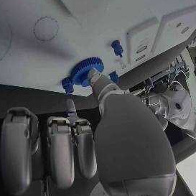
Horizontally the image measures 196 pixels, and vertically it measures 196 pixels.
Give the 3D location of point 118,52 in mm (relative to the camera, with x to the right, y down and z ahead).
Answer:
(29, -53, 136)

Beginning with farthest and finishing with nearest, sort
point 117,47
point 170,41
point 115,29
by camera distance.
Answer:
point 170,41 > point 117,47 > point 115,29

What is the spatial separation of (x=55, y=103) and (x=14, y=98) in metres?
0.125

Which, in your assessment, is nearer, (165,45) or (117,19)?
(117,19)

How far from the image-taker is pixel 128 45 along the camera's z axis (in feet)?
0.504

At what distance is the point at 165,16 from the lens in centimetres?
11.1

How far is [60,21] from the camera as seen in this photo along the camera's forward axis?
0.073 metres

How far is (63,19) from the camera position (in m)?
0.072

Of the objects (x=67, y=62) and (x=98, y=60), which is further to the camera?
(x=98, y=60)

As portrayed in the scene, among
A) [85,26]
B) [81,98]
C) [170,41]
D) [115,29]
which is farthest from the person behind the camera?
[81,98]

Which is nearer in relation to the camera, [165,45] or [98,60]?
[98,60]

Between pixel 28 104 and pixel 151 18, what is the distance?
26.1 centimetres

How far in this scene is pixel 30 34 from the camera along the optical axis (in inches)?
2.61

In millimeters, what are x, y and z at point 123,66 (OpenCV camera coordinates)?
(53, -52, 190)

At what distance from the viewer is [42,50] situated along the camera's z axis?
3.52 inches

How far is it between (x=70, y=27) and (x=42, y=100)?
16.8 cm

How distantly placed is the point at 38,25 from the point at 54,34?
1.8 centimetres

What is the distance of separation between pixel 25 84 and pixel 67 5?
10.7 centimetres

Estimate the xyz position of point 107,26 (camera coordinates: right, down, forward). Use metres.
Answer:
(0.011, -0.068, 0.102)

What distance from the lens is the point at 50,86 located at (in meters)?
0.160

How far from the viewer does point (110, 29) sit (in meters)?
0.109

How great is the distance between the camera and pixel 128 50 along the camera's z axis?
170mm
